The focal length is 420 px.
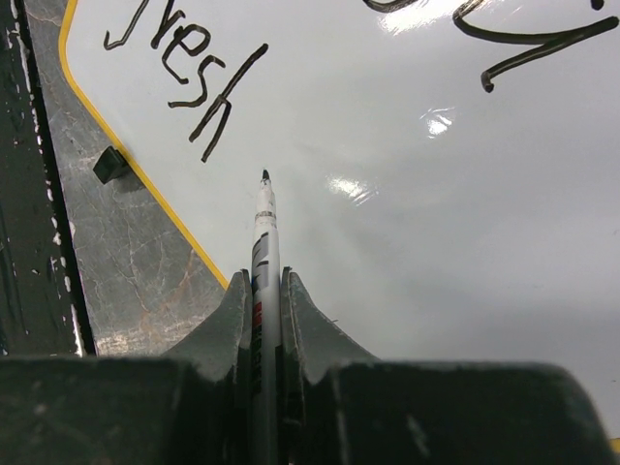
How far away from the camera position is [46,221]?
292 millimetres

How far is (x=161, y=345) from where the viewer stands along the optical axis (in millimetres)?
293

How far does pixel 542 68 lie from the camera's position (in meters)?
0.145

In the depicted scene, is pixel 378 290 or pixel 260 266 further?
pixel 378 290

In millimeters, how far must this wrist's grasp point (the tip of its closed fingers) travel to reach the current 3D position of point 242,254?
107

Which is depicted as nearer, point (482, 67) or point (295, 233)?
point (482, 67)

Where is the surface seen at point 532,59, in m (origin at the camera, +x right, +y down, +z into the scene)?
(0.074, -0.058, 0.145)

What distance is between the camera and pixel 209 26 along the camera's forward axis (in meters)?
0.202

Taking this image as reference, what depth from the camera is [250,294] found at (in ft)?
0.378

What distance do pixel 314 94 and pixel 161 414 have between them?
17.6cm

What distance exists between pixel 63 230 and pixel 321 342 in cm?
28.0

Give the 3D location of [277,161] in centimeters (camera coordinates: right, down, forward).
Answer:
(-1.7, -3.6, 21.3)

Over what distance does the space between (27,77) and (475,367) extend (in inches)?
14.37

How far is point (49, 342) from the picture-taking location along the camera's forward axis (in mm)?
290

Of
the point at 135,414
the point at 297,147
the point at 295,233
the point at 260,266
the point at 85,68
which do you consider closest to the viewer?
the point at 135,414

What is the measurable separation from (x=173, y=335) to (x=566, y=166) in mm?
254

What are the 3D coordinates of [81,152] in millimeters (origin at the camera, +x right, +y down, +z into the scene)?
(-168, -59, 294)

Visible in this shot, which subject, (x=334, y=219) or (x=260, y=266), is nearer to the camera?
(x=260, y=266)

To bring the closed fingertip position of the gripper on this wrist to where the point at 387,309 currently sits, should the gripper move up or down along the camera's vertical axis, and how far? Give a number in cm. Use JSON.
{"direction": "down", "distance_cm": 2.1}

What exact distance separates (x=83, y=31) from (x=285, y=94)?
0.487 feet

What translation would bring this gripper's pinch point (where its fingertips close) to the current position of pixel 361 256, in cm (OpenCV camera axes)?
(3.9, -0.6, 6.0)

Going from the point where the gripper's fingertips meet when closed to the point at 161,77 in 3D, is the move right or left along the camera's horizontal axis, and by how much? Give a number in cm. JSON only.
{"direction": "left", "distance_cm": 7.0}

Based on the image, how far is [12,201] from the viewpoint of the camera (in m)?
0.291

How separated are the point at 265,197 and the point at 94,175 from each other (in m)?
0.191

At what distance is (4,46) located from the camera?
0.961ft

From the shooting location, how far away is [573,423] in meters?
0.034

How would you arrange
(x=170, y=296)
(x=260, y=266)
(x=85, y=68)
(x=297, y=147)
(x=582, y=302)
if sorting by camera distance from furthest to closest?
(x=170, y=296) > (x=85, y=68) > (x=297, y=147) > (x=582, y=302) > (x=260, y=266)
